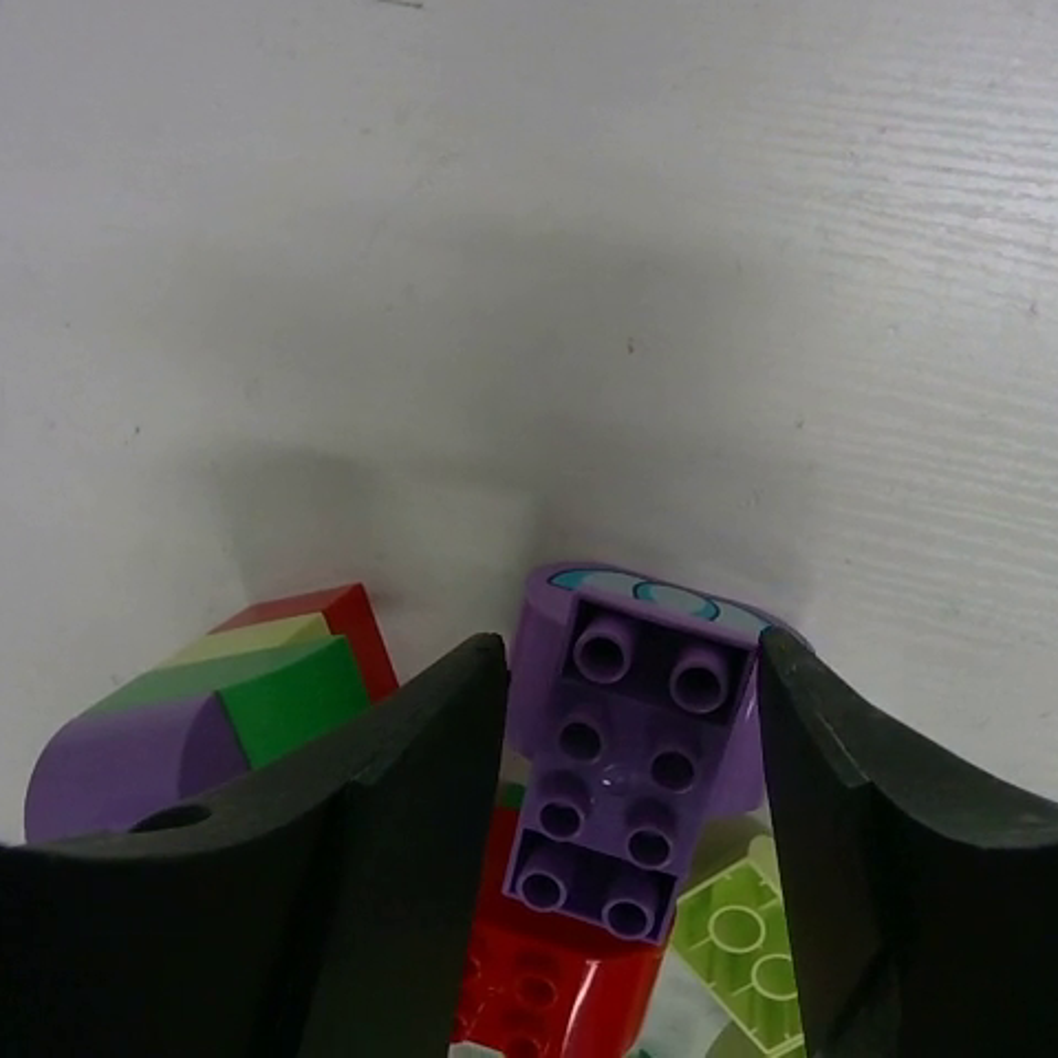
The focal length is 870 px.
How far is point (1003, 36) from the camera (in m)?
0.16
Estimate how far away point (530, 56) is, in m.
0.17
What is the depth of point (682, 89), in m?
0.17
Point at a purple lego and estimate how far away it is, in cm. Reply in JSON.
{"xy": [111, 770], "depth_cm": 14.9}
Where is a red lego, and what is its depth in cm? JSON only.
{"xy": [552, 990], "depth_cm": 17.7}
